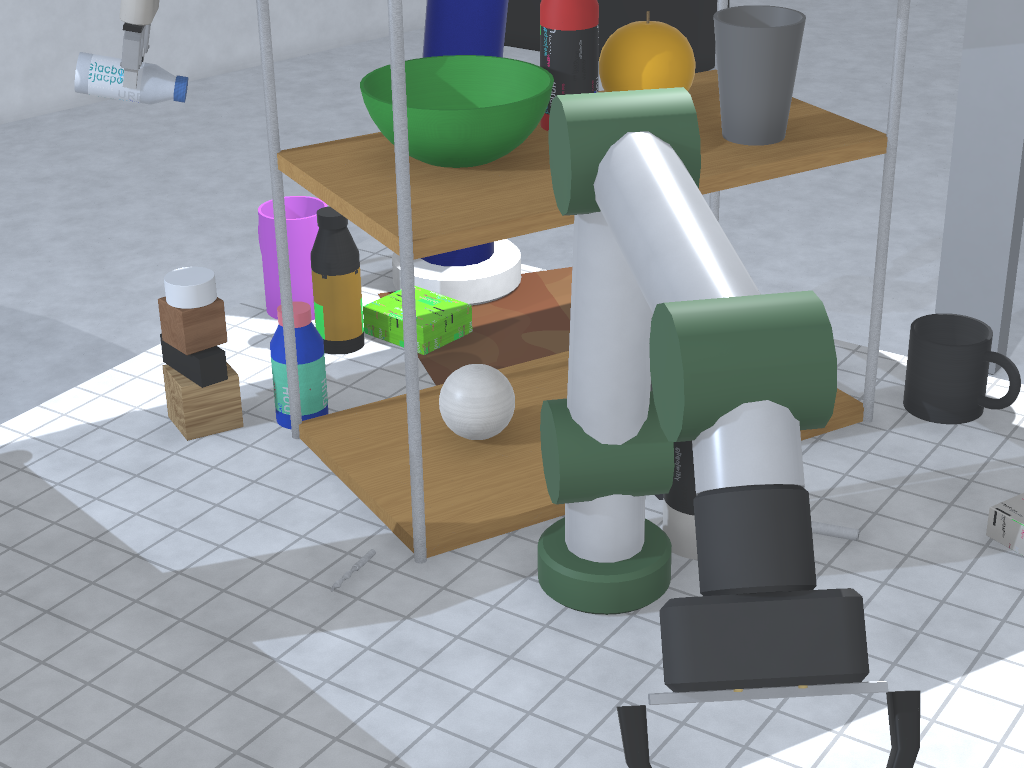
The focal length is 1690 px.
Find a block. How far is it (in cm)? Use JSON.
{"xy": [197, 364], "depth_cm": 149.3}
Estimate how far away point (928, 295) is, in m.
3.399
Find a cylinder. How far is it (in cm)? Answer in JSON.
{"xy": [190, 287], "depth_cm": 147.3}
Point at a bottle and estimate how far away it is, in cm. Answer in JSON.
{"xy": [305, 364], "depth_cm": 151.3}
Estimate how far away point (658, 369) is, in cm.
95.2
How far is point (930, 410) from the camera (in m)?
1.531
